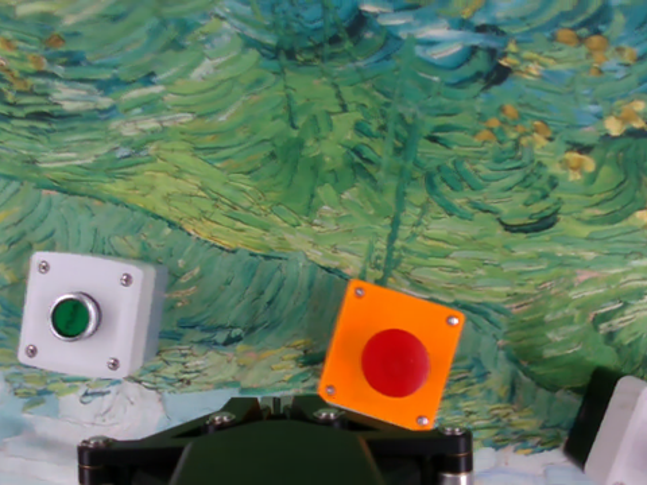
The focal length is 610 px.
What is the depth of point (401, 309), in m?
0.38
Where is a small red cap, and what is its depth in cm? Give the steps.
Position in the image: (395, 359)
Endpoints: (361, 363), (429, 363)
Span in the image = 429 − 361 = 68 px
Actual span ≈ 3.9 cm
Distance from the camera = focal length × actual span ÷ span in the image = 610 × 3.9 ÷ 68 = 35.0 cm
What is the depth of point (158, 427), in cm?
45.1
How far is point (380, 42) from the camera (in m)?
0.44
